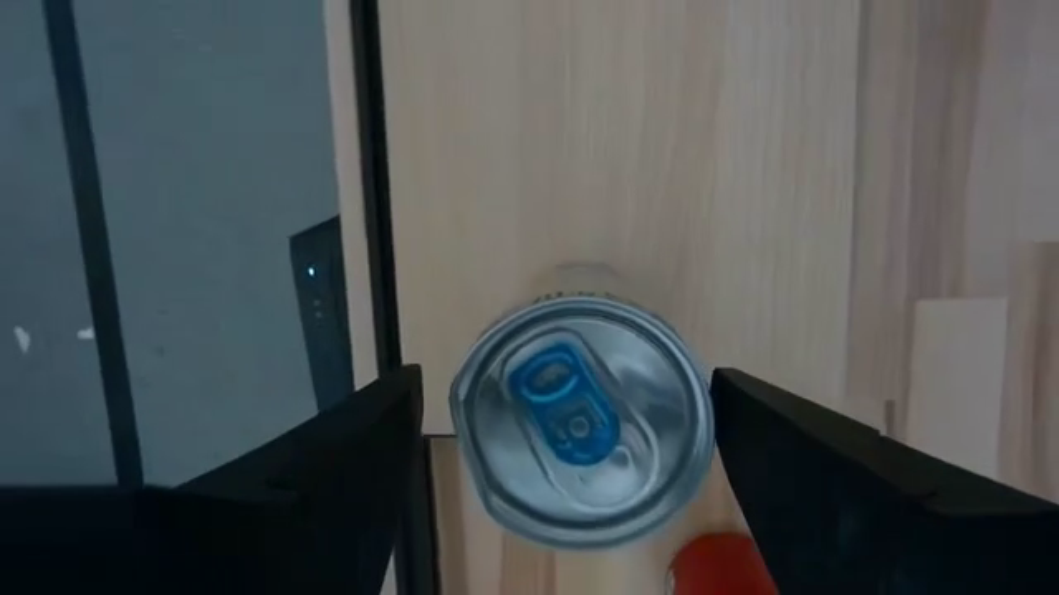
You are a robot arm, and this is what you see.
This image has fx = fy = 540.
How broad is the can located at (579, 397) in centimeters? Answer: 5.1
